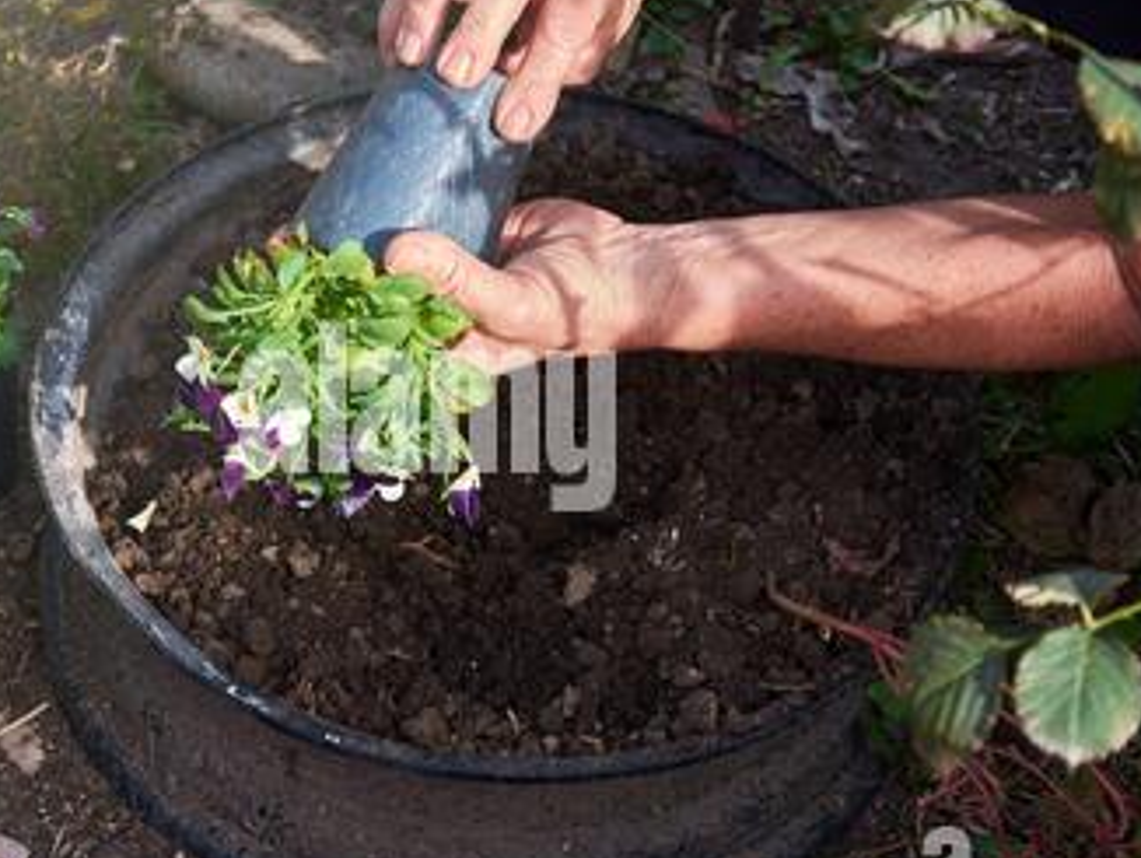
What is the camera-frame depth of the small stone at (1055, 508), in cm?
260.9
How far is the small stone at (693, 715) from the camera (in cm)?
217.1
